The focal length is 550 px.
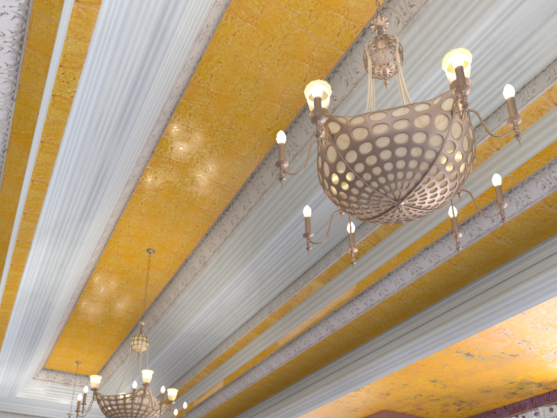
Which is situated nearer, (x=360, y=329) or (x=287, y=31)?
(x=287, y=31)

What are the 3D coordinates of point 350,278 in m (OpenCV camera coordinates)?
(0.66, 0.63, 5.06)

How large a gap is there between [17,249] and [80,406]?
5.87m

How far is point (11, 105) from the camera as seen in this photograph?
339 cm

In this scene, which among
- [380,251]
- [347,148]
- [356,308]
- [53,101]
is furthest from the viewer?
[356,308]

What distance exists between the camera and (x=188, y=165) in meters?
5.35

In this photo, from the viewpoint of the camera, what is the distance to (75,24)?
3.25 meters

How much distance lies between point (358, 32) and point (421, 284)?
204 centimetres

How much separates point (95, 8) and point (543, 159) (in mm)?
2794

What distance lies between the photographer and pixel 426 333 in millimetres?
4692

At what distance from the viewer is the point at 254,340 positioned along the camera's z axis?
6409mm

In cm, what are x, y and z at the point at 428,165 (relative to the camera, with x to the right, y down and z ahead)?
(61, -17, 234)

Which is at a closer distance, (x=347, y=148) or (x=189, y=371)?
(x=347, y=148)

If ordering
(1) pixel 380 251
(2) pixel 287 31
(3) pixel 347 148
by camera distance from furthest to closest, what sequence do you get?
(1) pixel 380 251 → (2) pixel 287 31 → (3) pixel 347 148

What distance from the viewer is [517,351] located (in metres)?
4.63

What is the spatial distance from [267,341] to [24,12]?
162 inches

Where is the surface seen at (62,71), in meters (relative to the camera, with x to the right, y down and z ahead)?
(-1.24, -0.76, 3.47)

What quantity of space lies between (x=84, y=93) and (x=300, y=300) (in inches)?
111

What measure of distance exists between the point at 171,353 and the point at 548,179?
5.51 m

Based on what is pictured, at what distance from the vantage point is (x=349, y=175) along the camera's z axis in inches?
95.4

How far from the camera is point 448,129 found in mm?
2319

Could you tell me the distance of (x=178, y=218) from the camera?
5.98 metres
